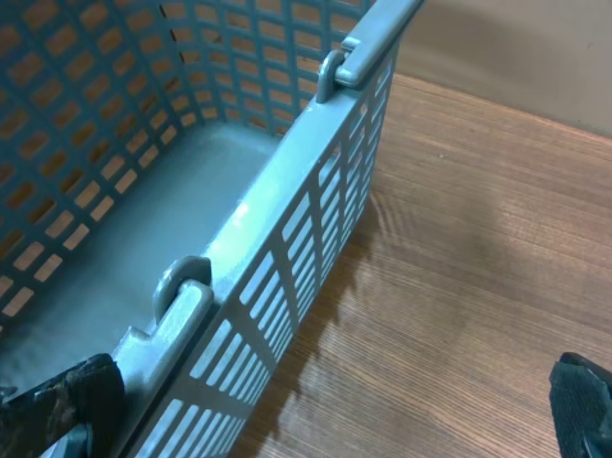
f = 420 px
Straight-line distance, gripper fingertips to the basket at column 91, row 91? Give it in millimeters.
The basket at column 91, row 91 lies roughly 380 millimeters from the fingertips.
